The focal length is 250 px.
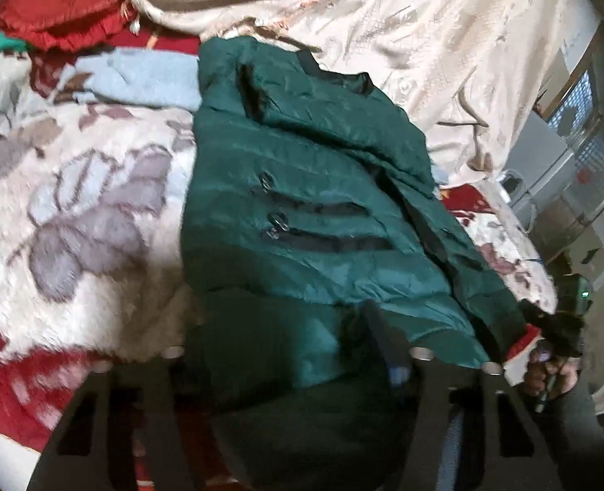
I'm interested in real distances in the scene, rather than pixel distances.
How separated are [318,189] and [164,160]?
13.0cm

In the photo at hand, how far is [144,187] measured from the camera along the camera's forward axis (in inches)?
6.00

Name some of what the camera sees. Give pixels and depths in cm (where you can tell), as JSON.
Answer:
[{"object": "beige sheet", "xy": [423, 56], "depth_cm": 46.1}, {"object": "light blue cloth", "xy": [142, 81], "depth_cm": 23.0}, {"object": "dark green quilted jacket", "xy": [307, 221], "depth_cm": 17.3}, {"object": "flowered fleece blanket", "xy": [72, 205]}]

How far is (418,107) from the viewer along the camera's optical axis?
51.3 centimetres

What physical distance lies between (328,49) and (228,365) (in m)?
0.541

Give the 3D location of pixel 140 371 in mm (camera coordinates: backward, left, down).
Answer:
(-61, 51, 40)

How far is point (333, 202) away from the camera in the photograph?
0.669 feet

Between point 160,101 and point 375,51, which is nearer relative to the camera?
point 160,101

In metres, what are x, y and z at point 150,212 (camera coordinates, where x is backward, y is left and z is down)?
(-0.146, 0.100, -0.022)

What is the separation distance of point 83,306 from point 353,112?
374 mm

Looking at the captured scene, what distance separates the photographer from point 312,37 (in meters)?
0.367

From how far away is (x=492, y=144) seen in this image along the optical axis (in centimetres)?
65.0

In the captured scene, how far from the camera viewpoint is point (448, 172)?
0.628 meters

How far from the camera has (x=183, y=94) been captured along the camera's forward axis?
269mm

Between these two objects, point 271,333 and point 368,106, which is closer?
point 271,333

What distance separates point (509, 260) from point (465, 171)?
0.312 meters

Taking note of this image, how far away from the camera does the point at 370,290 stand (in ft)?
0.523

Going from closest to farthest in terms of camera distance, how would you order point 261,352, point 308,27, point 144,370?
point 144,370 < point 261,352 < point 308,27
